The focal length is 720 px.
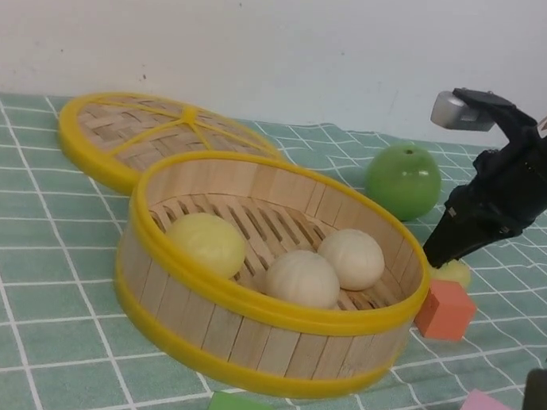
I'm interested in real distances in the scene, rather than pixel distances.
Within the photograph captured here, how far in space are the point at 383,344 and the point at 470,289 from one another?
221 millimetres

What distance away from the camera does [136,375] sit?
1.372 ft

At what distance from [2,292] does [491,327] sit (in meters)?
0.384

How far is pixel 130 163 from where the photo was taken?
0.623m

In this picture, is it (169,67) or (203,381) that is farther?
(169,67)

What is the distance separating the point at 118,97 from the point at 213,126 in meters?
0.099

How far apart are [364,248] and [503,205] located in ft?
0.418

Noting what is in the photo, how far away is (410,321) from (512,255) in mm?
330

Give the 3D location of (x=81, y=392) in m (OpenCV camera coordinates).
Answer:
(-0.104, 0.103, 0.393)

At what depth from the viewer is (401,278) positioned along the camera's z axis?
1.782ft

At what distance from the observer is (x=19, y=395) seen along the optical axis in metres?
0.379

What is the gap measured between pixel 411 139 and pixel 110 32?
18.35 inches

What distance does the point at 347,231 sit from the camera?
21.60 inches

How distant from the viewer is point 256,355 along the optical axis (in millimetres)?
428

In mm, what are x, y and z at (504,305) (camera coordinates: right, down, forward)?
(213, 93, 647)

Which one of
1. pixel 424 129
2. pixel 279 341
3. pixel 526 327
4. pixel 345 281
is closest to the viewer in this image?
pixel 279 341

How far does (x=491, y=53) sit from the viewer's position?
1017mm

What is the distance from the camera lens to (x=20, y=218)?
0.529 meters

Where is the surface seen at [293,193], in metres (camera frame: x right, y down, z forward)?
(0.017, -0.010, 0.618)

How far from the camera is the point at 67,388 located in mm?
393

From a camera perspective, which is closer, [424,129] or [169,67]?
[169,67]

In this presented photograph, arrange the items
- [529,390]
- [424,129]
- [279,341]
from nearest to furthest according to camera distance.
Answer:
[529,390], [279,341], [424,129]

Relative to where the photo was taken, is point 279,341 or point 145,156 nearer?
point 279,341
